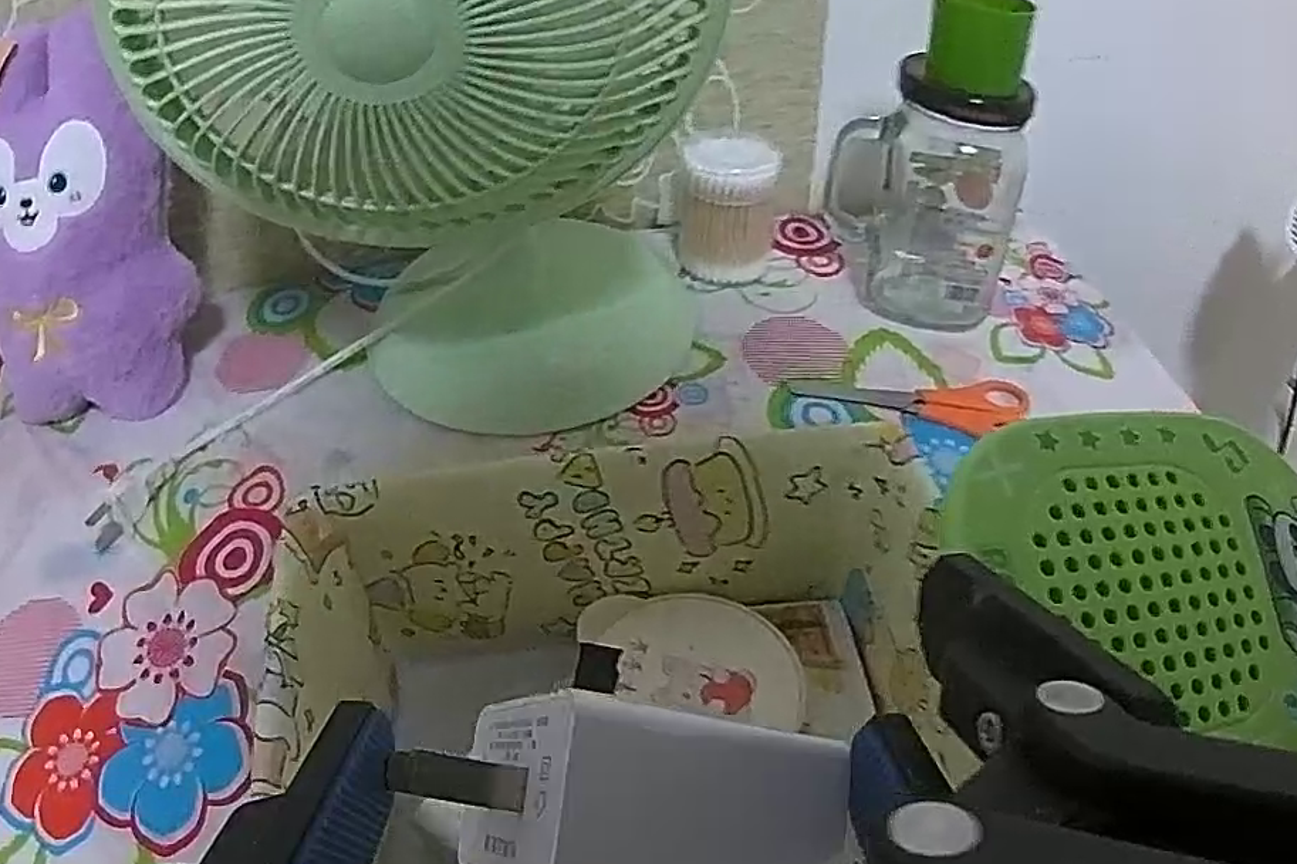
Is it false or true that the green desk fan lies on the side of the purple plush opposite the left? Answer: true
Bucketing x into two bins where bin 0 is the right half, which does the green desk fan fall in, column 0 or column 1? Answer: column 1
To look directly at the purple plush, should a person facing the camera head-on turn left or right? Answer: right
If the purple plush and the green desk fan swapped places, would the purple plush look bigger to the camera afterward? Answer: yes
